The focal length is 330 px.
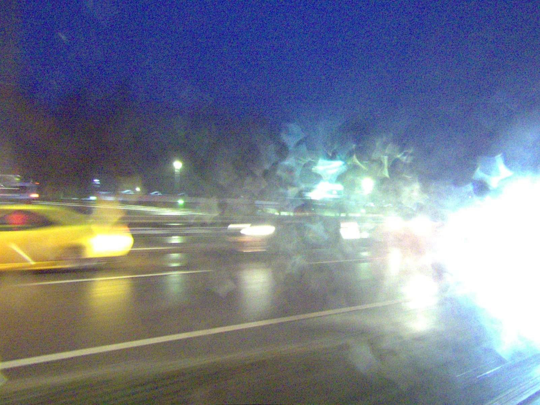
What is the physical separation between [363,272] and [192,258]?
411cm

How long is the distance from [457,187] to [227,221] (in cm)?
4562

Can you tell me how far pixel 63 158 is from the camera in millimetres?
21613

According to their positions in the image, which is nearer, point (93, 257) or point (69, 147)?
point (93, 257)

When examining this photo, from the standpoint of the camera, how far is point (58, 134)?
22327mm

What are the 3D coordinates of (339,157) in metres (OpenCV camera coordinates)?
(7.55, -4.73, 36.74)

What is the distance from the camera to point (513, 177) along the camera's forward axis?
5520cm

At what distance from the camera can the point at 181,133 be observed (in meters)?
27.3

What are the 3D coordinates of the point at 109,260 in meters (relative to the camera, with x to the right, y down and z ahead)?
(-3.40, 1.19, 6.88)

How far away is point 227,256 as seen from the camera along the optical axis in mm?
9076

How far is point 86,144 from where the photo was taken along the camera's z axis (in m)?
26.1

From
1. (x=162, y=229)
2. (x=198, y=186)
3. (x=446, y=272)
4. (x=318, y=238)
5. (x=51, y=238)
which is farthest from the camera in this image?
(x=198, y=186)

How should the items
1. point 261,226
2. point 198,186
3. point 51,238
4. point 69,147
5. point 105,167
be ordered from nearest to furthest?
point 51,238, point 261,226, point 69,147, point 105,167, point 198,186

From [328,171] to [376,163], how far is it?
62.1 ft

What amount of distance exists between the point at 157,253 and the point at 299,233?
12.9 feet

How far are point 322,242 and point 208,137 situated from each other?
21608 mm

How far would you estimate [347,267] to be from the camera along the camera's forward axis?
7878 millimetres

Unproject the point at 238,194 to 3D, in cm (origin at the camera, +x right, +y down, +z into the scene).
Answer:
(-656, -155, 6936)

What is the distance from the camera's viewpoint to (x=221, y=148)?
104 feet

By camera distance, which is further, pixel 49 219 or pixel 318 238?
pixel 318 238

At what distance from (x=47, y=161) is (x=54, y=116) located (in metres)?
3.95

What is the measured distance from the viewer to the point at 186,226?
1477 cm
